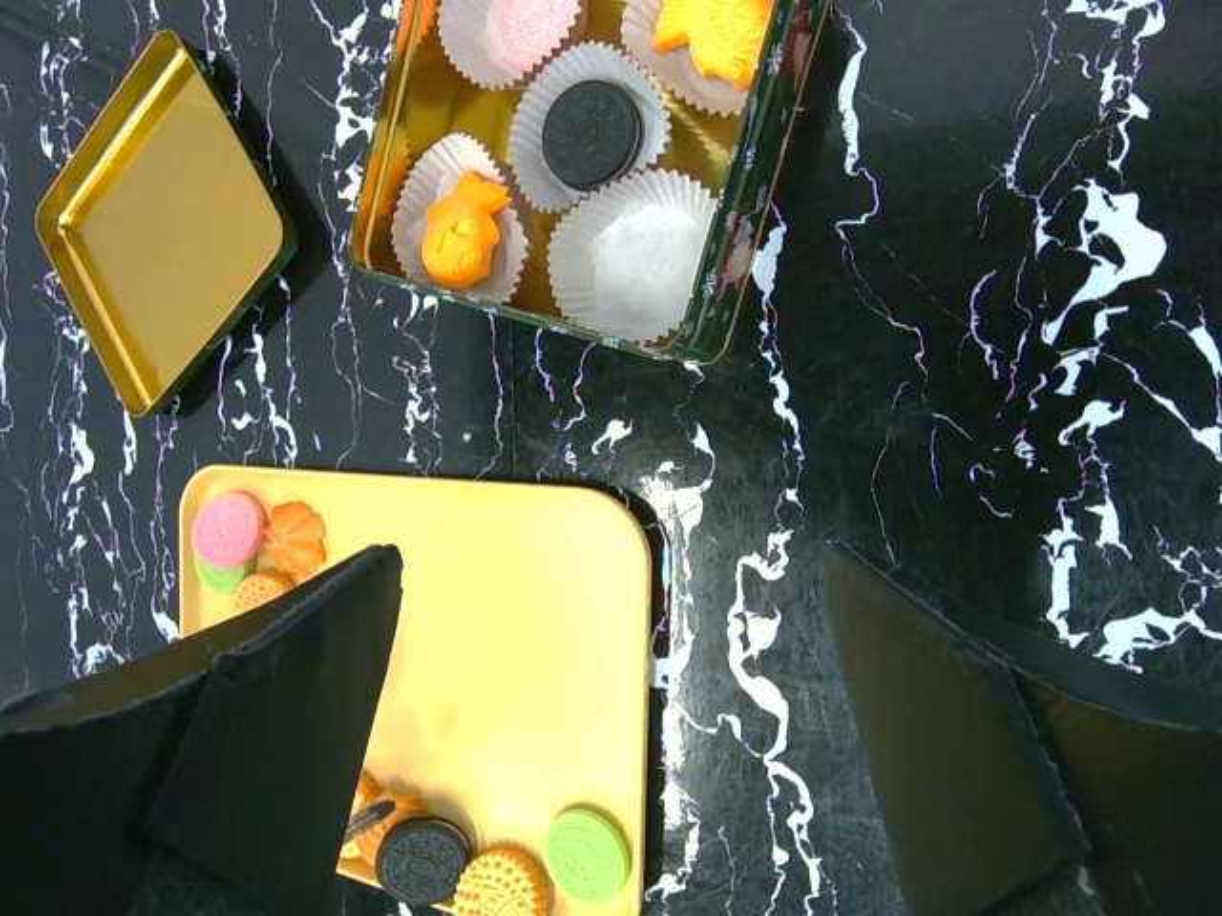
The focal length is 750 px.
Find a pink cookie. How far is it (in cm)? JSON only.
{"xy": [226, 533], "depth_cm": 43.0}
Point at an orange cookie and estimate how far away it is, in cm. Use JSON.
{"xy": [294, 533], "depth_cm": 41.4}
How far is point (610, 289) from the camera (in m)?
0.33
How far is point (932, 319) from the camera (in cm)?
28.8
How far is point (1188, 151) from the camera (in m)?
0.25
